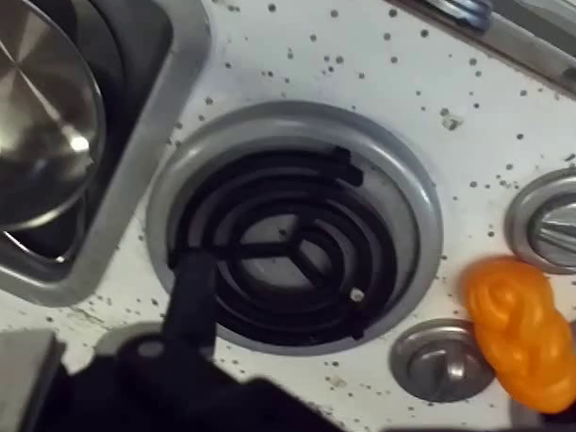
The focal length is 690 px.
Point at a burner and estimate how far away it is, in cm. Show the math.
Position in the image: (288, 227)
Edge pixels: (170, 254), (395, 243)
Span in the image = √((395 - 170)² + (254 - 243)²) = 225 px
True span ≈ 10.3 cm
Distance from the camera = focal length × true span / span in the image = 690 × 10.3 / 225 = 31.6 cm
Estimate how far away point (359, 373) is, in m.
0.367
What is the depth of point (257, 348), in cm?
35.0
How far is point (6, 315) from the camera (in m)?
0.368
